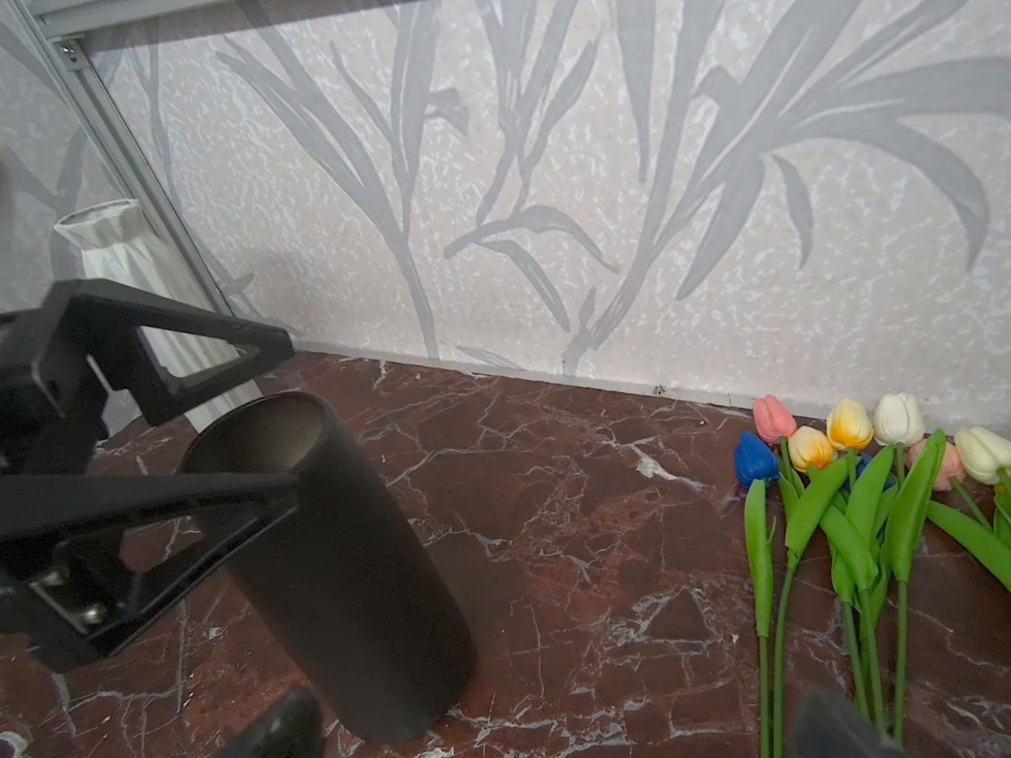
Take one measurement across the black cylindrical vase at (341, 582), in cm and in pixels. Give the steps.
Actual size: about 21.6 cm
Endpoints: (233, 410), (432, 725)
Size in the image = sqrt((432 - 233)^2 + (725 - 410)^2) = 373 px
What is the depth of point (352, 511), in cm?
23.2
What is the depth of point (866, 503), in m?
0.365
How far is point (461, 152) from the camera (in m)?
0.512
